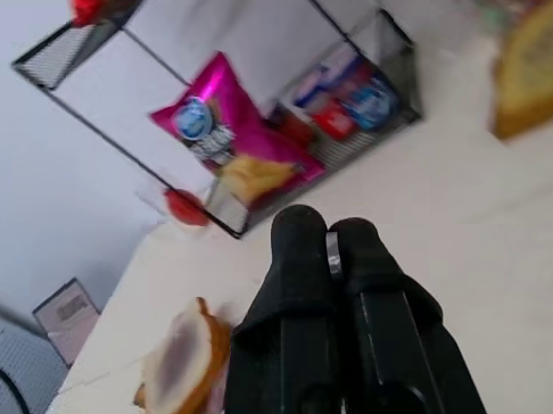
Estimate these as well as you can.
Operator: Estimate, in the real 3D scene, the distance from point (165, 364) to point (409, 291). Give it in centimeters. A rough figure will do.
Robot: 46
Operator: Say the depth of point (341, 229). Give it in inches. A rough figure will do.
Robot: 4
